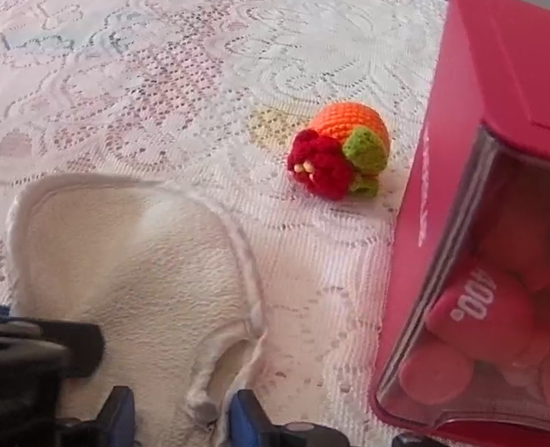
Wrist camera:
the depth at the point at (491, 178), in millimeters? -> 106 millimeters
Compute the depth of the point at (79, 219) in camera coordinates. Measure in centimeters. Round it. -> 17 centimeters
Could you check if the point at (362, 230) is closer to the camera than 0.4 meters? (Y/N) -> Y
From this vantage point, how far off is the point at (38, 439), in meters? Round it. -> 0.08 meters
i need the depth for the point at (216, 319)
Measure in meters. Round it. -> 0.16 meters
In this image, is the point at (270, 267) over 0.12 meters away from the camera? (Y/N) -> Y
